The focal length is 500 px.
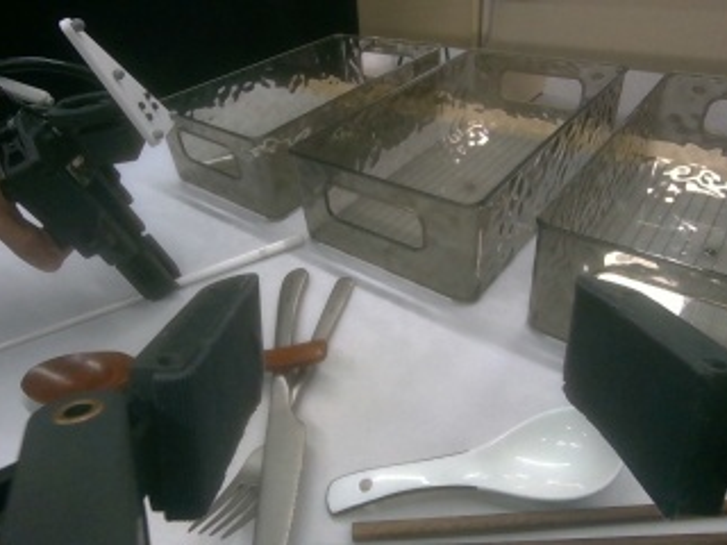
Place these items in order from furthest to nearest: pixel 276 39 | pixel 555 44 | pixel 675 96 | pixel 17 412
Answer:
pixel 555 44 > pixel 276 39 > pixel 675 96 > pixel 17 412

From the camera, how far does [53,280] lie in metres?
0.39

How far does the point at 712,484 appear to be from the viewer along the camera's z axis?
6.9cm

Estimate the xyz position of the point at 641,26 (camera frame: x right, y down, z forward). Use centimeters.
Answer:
(70.3, -62.3, 123.0)

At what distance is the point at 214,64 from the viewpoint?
116.1cm

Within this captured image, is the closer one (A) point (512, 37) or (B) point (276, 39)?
(B) point (276, 39)

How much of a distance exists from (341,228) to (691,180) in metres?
0.29

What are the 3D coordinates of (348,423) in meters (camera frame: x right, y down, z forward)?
(-0.008, 0.080, 0.262)

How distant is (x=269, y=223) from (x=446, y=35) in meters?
1.37

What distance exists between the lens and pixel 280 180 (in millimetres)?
406

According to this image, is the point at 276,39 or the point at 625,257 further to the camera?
the point at 276,39

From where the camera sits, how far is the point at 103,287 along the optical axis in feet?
1.24

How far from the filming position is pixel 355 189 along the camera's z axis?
0.32 meters

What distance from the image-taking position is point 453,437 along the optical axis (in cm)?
24.9

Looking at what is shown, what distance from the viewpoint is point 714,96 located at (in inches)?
15.30

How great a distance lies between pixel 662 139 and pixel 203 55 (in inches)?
39.93

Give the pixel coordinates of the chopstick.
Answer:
(230,264)

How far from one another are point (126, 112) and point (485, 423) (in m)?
0.26
